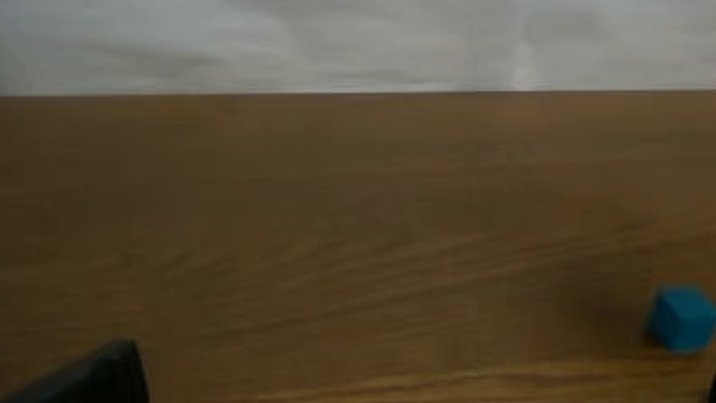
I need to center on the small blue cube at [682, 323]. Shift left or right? Right.
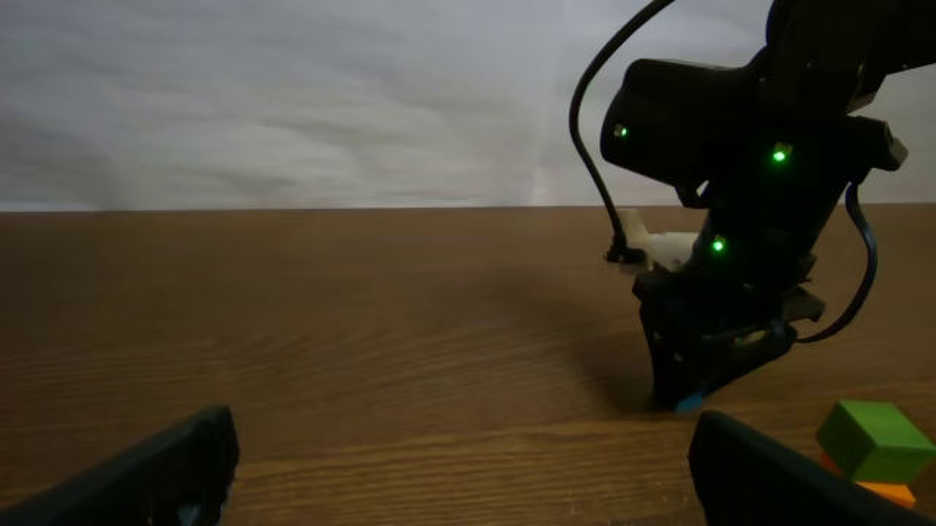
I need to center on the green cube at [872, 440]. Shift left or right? Right.
